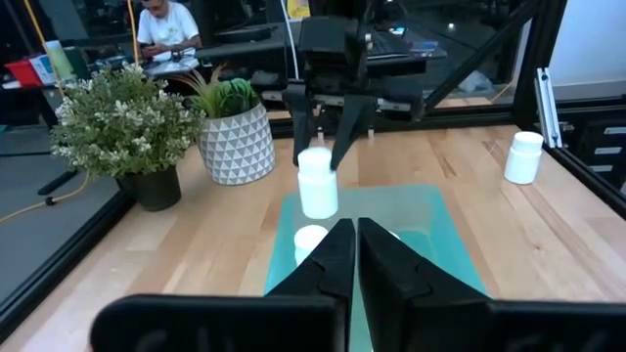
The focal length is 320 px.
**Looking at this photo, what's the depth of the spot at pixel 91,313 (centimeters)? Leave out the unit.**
36

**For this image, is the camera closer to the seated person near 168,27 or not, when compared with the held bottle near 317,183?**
no

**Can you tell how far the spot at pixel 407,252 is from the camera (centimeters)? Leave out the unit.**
8

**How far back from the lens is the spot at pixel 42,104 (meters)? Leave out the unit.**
2.65

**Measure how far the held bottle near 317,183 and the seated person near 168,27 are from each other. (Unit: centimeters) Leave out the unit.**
295

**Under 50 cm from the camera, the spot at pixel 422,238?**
yes

